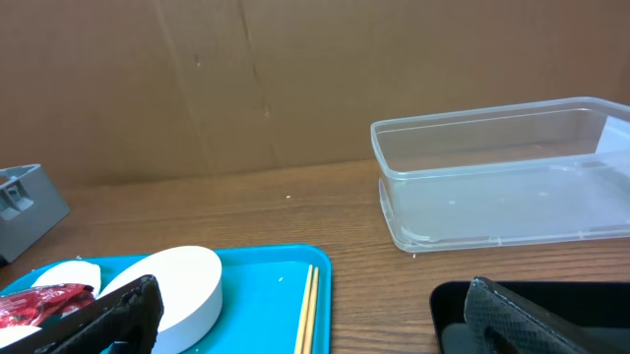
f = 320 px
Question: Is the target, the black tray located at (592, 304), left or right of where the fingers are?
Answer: Right

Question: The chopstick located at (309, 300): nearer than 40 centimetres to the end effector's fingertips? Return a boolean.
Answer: True

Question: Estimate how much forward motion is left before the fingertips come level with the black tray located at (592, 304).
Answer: 4.5 inches

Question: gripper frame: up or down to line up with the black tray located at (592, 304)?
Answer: Down

